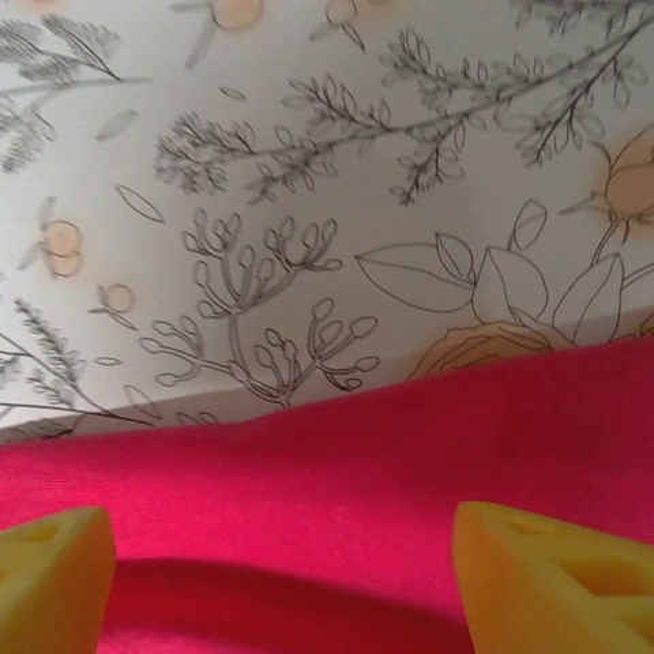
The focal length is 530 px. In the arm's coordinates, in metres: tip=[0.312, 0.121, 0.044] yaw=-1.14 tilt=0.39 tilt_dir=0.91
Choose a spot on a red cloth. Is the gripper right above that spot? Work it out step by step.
Red cloth: at (282, 532)
Going straight down, the gripper lands at: (302, 478)
Gap right in the image ≈ -0.005 m
Gap up in the image ≈ -0.013 m
Image right, in the arm's axes = (cos(yaw), sin(yaw)) = (cos(-1.14), sin(-1.14)) = (0.418, -0.909)
Image up, in the arm's axes = (-sin(yaw), cos(yaw)) = (0.909, 0.418)
Move = gap right × image right + gap up × image up = -0.005 × (0.418, -0.909) + (-0.013) × (0.909, 0.418) = (-0.014, -0.001) m
Target = tip + move = (0.312, 0.121) + (-0.014, -0.001) = (0.298, 0.120) m
Length of the move = √((-0.014)² + (-0.001)²) = 0.014 m
Lined up (within 0.02 m)? 0.014 < 0.02, so yes
